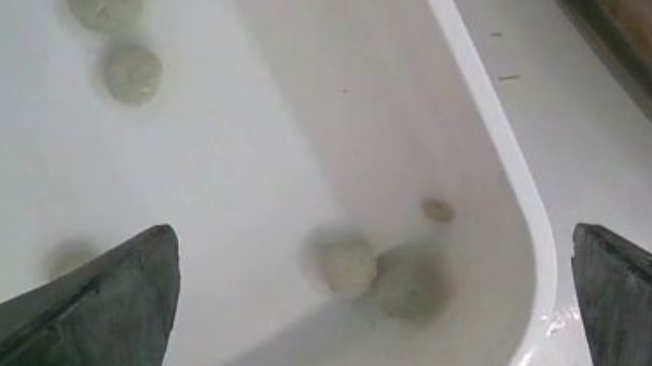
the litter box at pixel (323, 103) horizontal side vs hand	left
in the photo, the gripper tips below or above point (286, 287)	above
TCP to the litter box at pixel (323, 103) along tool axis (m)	0.166
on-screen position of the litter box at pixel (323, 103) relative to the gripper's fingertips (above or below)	above
